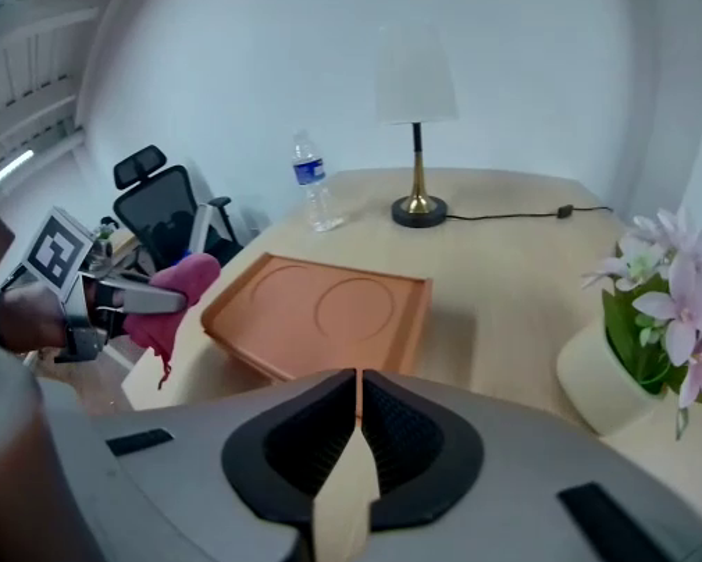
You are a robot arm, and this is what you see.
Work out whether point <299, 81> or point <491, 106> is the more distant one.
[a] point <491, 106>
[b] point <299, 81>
b
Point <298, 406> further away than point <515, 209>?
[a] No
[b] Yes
a
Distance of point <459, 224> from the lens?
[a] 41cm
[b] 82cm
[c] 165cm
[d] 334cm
a
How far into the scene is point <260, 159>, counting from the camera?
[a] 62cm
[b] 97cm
b
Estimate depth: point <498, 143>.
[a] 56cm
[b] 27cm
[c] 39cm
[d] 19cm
a
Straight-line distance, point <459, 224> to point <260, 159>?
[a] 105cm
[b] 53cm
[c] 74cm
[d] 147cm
a
